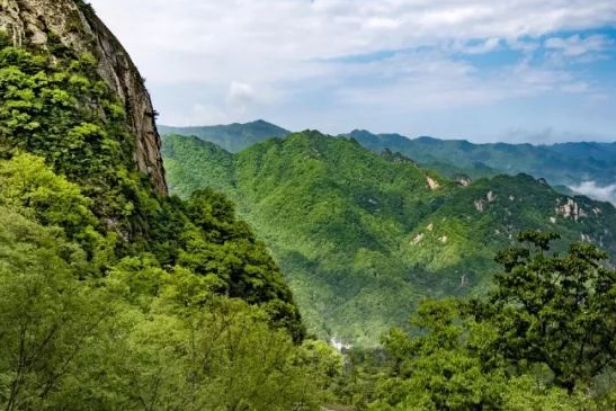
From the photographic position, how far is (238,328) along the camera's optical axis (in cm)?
2671

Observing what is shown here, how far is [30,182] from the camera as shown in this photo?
36.8 metres

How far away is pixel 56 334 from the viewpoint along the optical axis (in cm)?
1750

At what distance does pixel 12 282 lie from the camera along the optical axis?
17.4 metres

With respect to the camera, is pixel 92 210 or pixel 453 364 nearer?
pixel 453 364

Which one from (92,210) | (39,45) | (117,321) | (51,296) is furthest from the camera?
(39,45)

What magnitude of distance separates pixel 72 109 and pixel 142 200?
8981 mm

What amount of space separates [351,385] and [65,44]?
40.0 m

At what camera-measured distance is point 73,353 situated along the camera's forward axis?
1768 centimetres

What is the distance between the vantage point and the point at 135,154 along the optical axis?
2095 inches

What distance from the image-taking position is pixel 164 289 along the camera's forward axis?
33282mm

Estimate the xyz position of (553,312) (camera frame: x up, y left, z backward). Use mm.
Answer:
(-4542, -10570, -23059)

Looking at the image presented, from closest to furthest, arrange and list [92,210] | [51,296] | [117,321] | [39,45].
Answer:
[51,296], [117,321], [92,210], [39,45]

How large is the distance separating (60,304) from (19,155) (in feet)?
79.4

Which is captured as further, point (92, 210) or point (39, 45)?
point (39, 45)

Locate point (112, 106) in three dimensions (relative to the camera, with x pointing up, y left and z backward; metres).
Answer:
(8.90, 16.79, -50.39)

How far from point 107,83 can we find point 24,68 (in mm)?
7690

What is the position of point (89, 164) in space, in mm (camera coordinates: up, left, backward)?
(3310, 16248, -44427)

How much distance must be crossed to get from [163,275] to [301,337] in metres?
23.8

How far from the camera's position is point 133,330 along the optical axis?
23993 millimetres

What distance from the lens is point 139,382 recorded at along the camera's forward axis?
2048 cm

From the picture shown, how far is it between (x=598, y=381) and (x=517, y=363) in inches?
222

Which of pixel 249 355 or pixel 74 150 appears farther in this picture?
pixel 74 150
